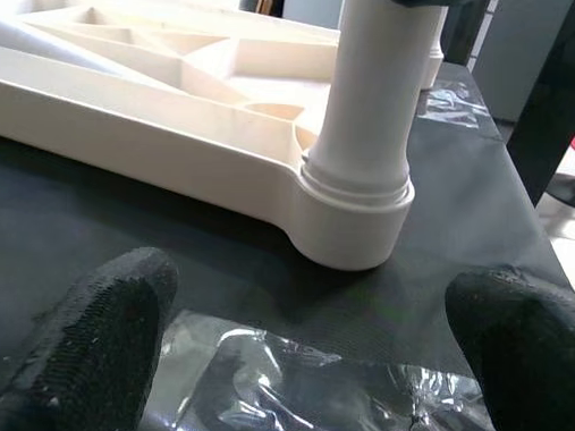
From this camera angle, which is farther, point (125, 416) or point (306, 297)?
point (306, 297)

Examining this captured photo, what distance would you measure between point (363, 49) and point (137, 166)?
0.139 meters

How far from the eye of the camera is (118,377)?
0.231 ft

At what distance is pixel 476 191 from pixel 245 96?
169mm

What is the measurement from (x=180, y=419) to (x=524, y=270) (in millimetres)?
188

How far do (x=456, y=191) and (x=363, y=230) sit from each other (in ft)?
0.436

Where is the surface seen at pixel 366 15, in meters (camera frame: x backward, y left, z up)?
(-0.167, -0.029, 0.073)

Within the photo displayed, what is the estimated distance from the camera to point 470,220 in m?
0.279

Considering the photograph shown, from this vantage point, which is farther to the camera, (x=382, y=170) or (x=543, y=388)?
(x=382, y=170)

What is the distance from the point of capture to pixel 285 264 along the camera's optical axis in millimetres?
216

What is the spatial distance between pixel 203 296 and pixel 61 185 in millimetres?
112

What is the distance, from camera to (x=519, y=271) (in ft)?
0.782

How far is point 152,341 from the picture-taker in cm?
8.6

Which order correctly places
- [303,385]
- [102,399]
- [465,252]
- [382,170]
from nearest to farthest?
[102,399] → [303,385] → [382,170] → [465,252]

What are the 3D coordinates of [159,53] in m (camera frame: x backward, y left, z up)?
(-0.342, 0.095, 0.120)

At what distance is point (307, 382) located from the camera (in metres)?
0.161

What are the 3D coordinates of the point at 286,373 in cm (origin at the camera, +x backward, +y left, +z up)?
(-16.4, 0.0, -5.6)

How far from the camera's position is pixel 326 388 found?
0.526 ft

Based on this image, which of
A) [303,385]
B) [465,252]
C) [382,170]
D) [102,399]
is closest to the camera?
[102,399]

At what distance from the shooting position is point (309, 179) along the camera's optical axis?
0.205 m

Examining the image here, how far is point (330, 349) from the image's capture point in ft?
0.577

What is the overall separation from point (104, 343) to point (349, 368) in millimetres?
120

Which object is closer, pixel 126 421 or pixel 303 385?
pixel 126 421
